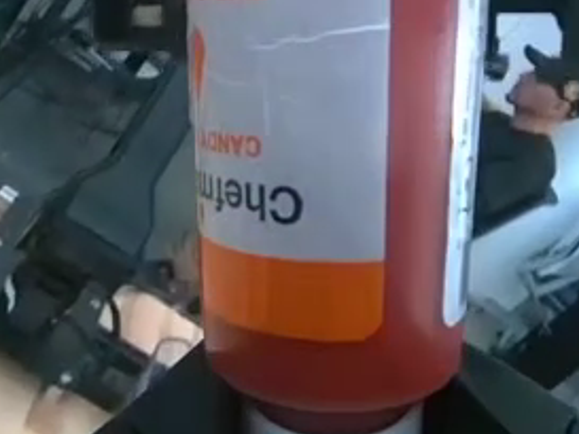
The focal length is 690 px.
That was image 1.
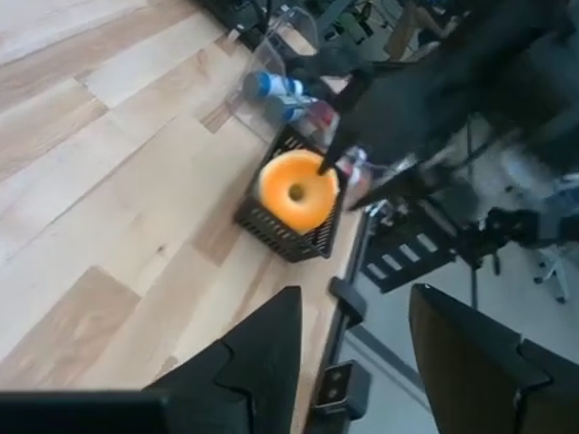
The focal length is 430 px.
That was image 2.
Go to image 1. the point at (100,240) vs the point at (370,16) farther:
the point at (100,240)
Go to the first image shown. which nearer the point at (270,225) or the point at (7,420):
the point at (270,225)
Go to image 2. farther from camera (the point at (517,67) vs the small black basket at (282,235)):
the small black basket at (282,235)
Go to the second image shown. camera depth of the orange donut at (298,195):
0.45 m
